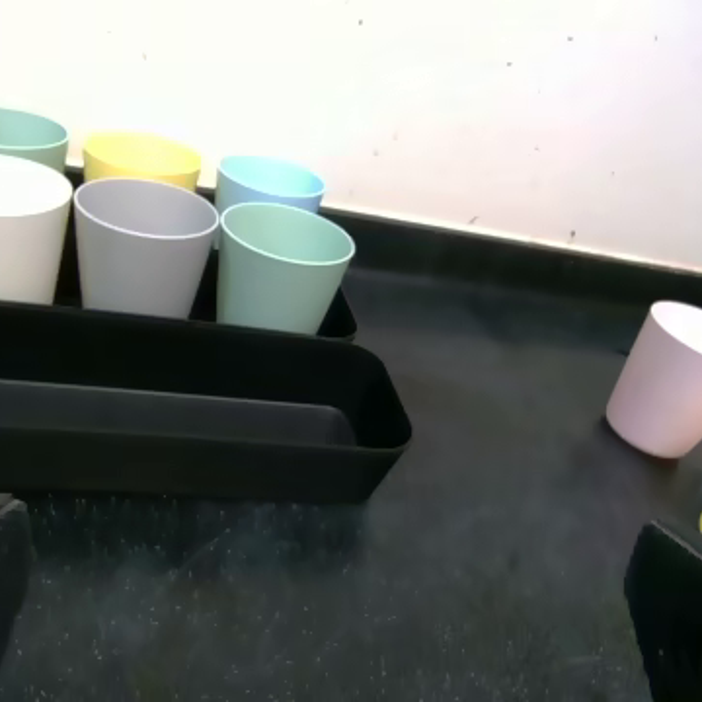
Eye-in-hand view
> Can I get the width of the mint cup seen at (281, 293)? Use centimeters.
6.5 cm
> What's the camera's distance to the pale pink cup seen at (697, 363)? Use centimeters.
36.8 cm
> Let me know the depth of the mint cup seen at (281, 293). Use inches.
13.3 in
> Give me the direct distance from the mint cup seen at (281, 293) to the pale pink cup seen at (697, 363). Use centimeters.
24.8 cm
